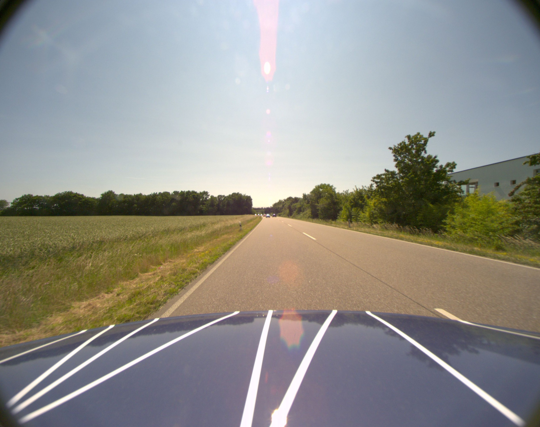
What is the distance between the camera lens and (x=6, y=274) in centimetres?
551

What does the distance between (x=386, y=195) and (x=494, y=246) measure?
9746 mm

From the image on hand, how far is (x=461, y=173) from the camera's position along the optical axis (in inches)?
1043

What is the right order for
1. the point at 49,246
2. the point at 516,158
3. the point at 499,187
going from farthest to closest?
the point at 499,187 → the point at 516,158 → the point at 49,246

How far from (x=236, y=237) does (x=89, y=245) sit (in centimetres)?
748

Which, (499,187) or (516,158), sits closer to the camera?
(516,158)

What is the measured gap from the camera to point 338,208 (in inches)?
1307

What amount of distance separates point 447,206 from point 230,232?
19.5 m

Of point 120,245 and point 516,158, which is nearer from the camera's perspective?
point 120,245

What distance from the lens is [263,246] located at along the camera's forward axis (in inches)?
387

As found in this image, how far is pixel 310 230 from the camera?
17.2 m

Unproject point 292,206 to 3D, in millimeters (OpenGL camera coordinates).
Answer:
(8124, 3378, -72132)

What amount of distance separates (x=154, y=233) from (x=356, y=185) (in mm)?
24921

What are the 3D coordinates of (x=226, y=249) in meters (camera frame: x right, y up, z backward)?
(-2.04, -1.57, -8.75)

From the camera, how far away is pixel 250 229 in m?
19.0

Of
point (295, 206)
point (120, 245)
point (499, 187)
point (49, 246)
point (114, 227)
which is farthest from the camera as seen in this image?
point (295, 206)

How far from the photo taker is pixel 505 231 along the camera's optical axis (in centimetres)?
975

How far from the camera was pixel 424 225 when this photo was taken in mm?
13814

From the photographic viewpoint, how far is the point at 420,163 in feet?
50.4

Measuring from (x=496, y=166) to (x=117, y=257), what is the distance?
36.7 metres

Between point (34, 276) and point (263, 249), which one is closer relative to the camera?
point (34, 276)

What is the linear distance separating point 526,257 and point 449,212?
26.0ft

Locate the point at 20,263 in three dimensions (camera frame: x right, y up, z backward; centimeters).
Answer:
(-802, -154, -608)
